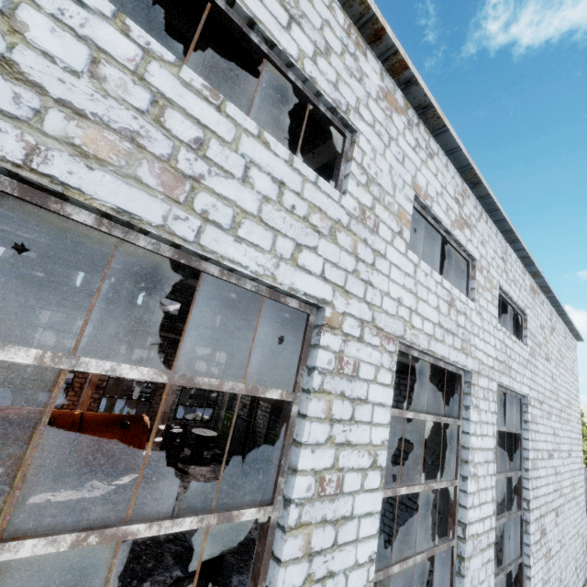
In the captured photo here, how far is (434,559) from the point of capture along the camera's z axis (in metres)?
5.99

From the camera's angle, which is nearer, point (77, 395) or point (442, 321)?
point (442, 321)

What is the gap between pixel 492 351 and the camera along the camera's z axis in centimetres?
698

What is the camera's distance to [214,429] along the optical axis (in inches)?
838

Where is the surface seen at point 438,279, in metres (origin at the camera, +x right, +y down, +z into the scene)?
(2.65, -0.26, 5.36)

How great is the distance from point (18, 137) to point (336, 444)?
12.2ft

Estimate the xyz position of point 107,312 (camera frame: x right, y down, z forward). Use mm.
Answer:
(-10600, 1073, 16750)

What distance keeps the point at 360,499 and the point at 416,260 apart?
353 centimetres

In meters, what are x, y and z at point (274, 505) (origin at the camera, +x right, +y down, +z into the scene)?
(-0.18, 2.09, 2.89)

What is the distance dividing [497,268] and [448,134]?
4022mm

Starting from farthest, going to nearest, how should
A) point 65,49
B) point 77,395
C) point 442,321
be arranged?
point 77,395 > point 442,321 > point 65,49

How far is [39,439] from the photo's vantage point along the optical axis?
11.9 metres

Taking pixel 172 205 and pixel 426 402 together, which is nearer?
pixel 172 205

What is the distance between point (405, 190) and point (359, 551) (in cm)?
501

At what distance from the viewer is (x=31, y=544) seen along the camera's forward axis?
1.76m

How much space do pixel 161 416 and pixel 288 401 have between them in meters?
18.5

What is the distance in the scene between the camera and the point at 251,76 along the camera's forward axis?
5.05 m

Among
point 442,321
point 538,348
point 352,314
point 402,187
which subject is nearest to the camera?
point 352,314

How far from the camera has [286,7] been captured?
3316 mm

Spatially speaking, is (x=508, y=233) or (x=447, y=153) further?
(x=508, y=233)

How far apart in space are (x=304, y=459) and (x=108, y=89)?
3.56 metres

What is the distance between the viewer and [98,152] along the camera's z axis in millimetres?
2012

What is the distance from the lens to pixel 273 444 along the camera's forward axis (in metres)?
16.2
